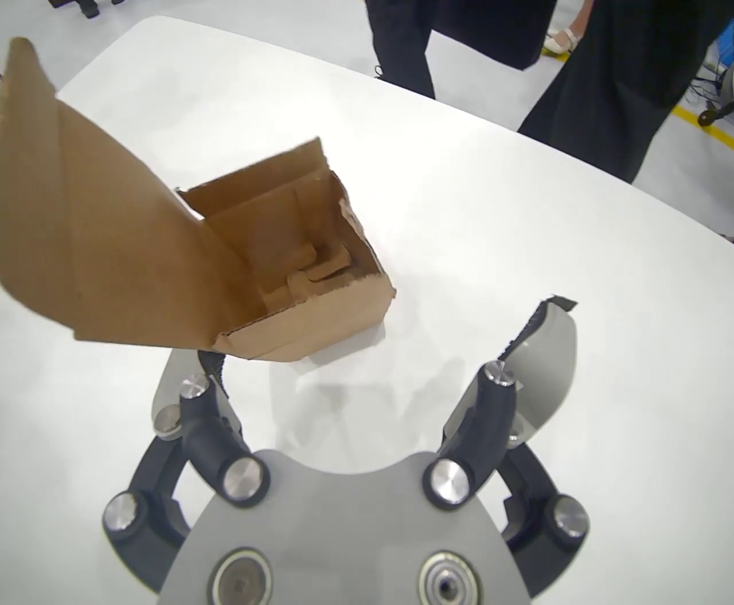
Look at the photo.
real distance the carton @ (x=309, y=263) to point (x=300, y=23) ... 166.8 cm
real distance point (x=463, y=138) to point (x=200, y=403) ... 30.9 cm
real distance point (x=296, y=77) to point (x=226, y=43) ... 11.4 cm
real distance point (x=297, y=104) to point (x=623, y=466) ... 43.5 cm
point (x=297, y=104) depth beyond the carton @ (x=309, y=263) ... 7.0 cm
